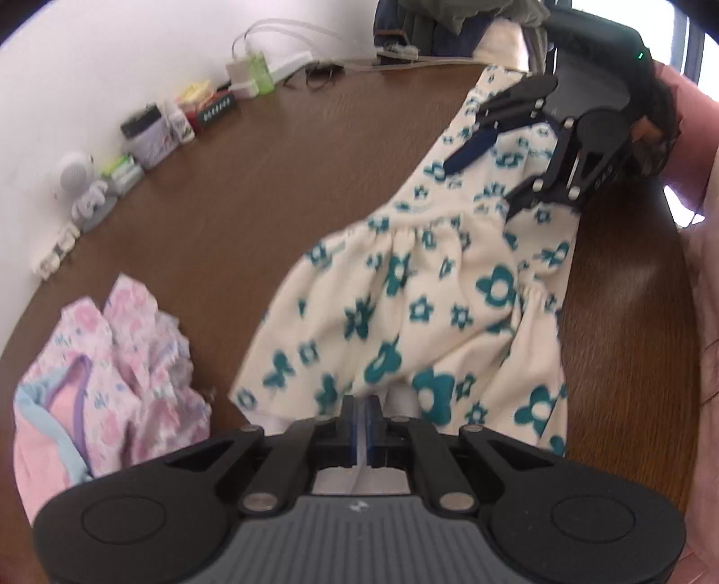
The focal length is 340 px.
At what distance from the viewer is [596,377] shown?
6.38 inches

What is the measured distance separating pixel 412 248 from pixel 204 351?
159 millimetres

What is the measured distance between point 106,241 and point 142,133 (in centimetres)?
21.6

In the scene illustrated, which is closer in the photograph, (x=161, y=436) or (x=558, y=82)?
(x=161, y=436)

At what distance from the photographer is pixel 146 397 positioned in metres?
0.152

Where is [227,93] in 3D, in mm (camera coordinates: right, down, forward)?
(-252, -440, 485)

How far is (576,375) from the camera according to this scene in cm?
16.6

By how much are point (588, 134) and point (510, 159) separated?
9.5 cm

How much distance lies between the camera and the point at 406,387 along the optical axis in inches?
6.59

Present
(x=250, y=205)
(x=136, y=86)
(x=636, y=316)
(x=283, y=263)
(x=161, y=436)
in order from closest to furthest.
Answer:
(x=161, y=436) → (x=636, y=316) → (x=283, y=263) → (x=250, y=205) → (x=136, y=86)

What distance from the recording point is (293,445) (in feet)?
0.269

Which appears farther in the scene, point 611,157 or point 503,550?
point 611,157

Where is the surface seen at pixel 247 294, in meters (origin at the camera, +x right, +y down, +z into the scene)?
(-0.084, -0.022, 0.240)

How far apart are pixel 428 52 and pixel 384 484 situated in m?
1.013

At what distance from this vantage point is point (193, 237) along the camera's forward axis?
0.969ft

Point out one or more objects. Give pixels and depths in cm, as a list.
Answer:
- power strip (288, 68): 54.7 cm

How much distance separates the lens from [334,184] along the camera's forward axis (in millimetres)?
294

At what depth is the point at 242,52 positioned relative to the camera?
45.4 cm
